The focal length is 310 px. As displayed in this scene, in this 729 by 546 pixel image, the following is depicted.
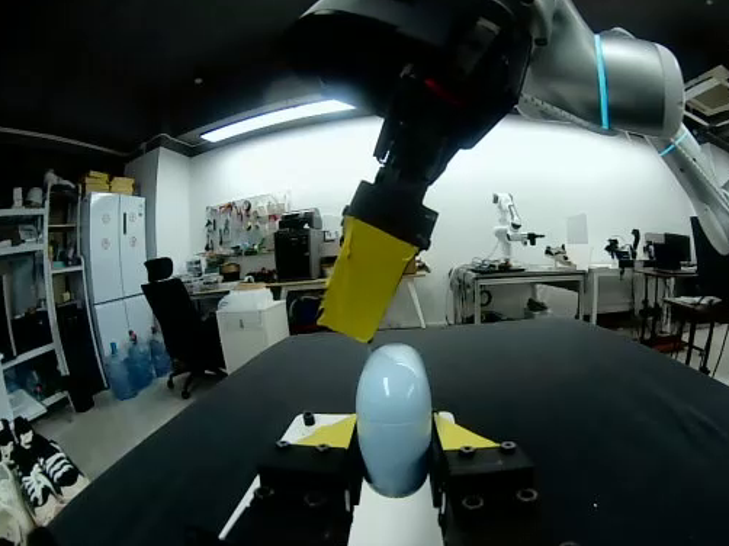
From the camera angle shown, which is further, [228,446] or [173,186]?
[173,186]

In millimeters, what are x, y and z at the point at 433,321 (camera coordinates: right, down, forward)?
(698, 492, 3031)

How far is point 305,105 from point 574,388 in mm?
3051

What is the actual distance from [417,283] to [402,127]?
2993 millimetres

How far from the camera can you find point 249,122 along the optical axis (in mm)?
2784

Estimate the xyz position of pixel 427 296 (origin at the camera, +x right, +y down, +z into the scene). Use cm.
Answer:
(63.3, 23.9, 303.0)

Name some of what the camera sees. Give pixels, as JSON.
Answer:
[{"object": "pale blue earbud case", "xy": [394, 417]}]

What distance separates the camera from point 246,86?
2.766 m

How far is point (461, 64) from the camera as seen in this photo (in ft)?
0.290

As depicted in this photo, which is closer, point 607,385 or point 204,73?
point 607,385

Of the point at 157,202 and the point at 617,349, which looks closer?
the point at 617,349

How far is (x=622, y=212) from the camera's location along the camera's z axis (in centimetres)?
260.3

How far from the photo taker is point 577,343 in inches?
16.81

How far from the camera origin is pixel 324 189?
3.181 meters

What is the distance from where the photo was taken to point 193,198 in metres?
3.473

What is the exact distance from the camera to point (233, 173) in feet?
11.078

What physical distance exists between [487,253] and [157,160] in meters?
3.920

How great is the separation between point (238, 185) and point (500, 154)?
296.7cm
